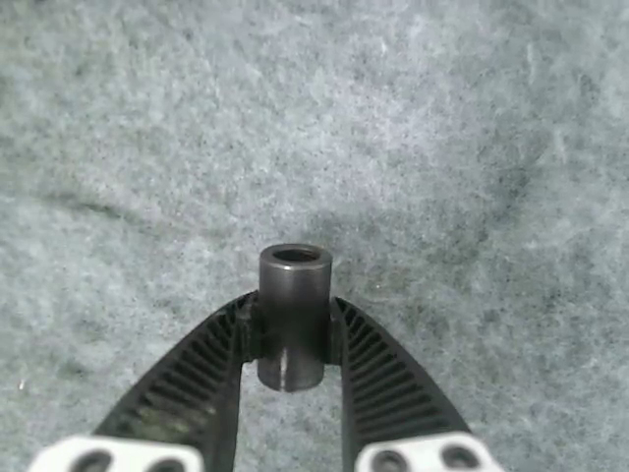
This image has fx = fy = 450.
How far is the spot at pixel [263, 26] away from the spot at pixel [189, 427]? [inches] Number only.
4.7

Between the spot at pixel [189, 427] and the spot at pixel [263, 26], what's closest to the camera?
spot at pixel [189, 427]

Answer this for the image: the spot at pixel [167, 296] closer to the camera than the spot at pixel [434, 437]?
no

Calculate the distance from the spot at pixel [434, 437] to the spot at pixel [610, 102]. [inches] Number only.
5.1

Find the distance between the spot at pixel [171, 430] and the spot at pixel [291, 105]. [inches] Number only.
4.0

